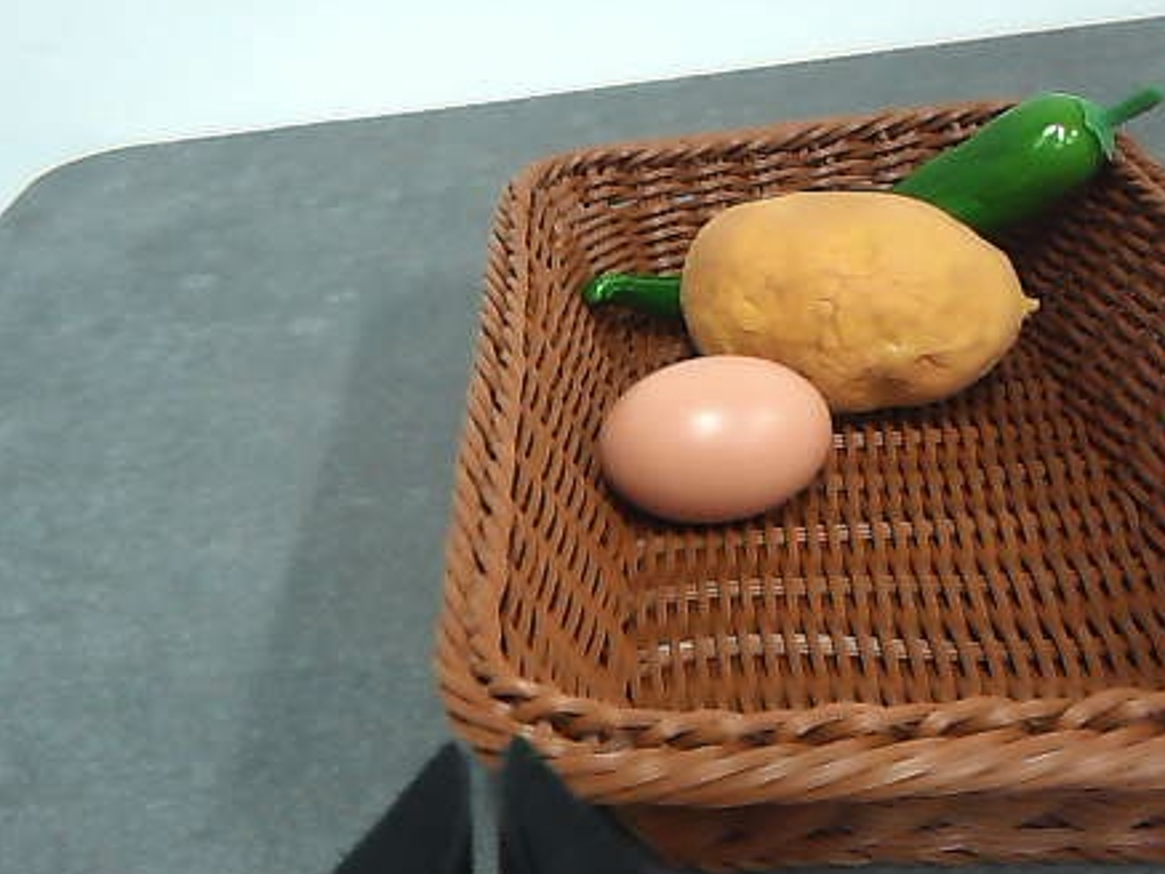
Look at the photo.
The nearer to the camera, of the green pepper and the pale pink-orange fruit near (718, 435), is the pale pink-orange fruit.
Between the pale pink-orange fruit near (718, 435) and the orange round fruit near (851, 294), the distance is 0.058 metres.
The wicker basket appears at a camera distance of 0.192 metres.
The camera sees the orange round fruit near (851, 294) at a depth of 0.321 metres.
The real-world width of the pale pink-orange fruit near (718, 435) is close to 0.060 metres.
